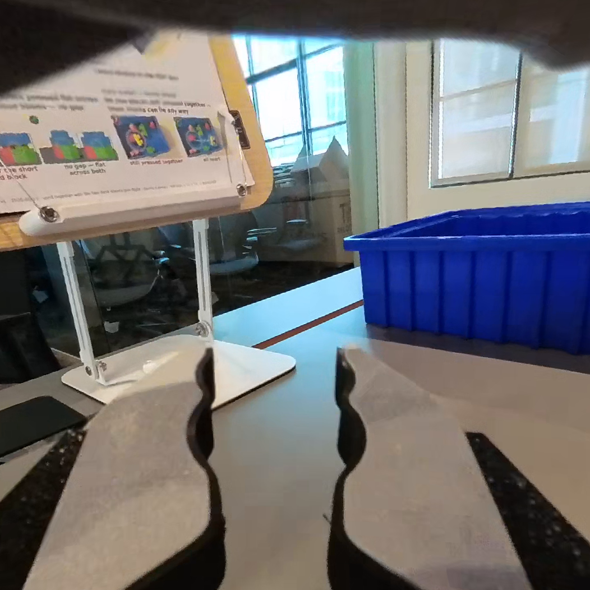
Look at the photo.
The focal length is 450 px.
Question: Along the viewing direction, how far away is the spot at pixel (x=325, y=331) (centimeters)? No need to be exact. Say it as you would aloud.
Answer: Fifty-five centimetres

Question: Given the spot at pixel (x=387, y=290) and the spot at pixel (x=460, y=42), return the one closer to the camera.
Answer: The spot at pixel (x=387, y=290)

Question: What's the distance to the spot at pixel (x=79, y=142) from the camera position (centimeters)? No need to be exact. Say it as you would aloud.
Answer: Thirty-nine centimetres

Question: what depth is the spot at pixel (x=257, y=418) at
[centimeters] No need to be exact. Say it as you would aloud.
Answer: Thirty-four centimetres

